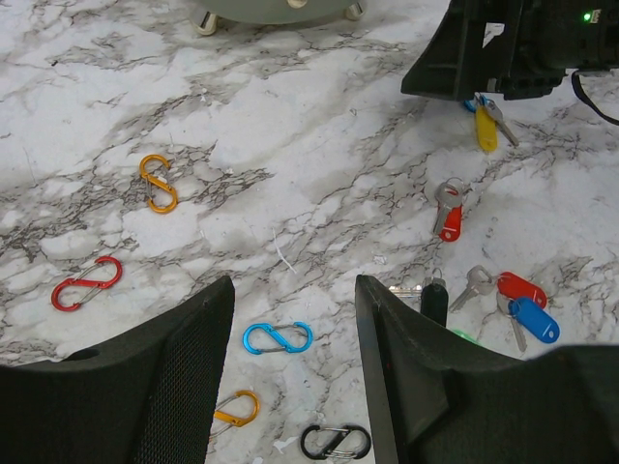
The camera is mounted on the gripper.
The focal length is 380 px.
- Roughly how far is the keys near (x=520, y=288) from the point at (x=457, y=193) in the actual scene?
A. 99 mm
B. 59 mm
C. 166 mm
- A. 99 mm
- Which is nearer to the camera, would you say: the keys near (x=520, y=288) or the blue S-clip near (x=278, y=337)?
A. the blue S-clip
B. the keys
- A. the blue S-clip
- Checking: how far is the point at (x=457, y=193) from my camera right now?
A. 349 mm
B. 180 mm
C. 676 mm
- A. 349 mm
- Depth comparison between the point at (x=208, y=82) and the point at (x=354, y=379): which is farther?
A. the point at (x=354, y=379)
B. the point at (x=208, y=82)
- B. the point at (x=208, y=82)
- What's the spatial distance between the point at (x=208, y=82) and the blue S-clip near (x=278, y=337)?
A. 236 mm
B. 376 mm
- A. 236 mm
- Tell me how far it is between the point at (x=514, y=65) and the point at (x=488, y=226).
A. 267 mm
B. 142 mm
- B. 142 mm
- Is the point at (x=178, y=20) nearer to the camera than the point at (x=514, y=65), or the other way round?
A. the point at (x=178, y=20)
B. the point at (x=514, y=65)
- B. the point at (x=514, y=65)
